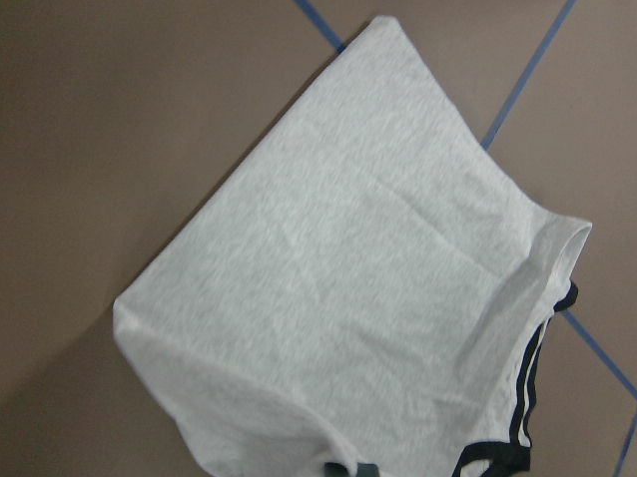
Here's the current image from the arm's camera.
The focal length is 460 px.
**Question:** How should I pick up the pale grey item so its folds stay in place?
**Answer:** Gently, supporting it from underneath

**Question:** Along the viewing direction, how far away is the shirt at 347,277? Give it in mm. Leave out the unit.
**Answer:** 368

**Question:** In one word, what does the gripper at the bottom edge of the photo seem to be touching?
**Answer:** Cloth

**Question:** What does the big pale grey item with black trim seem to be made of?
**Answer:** Soft fabric

